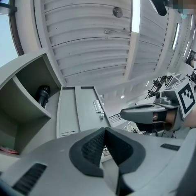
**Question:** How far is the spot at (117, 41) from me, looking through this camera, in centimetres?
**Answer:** About 107.2 centimetres from the camera.

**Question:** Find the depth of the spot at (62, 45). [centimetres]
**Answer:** About 89.9 centimetres from the camera.

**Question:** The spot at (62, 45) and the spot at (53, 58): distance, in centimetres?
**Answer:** My estimate is 30.2 centimetres.

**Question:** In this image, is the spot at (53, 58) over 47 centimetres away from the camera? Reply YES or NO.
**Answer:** YES

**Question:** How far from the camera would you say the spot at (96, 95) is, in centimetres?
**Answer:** Roughly 44.4 centimetres.

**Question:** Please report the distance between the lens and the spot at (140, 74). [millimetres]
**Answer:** 2032 millimetres.

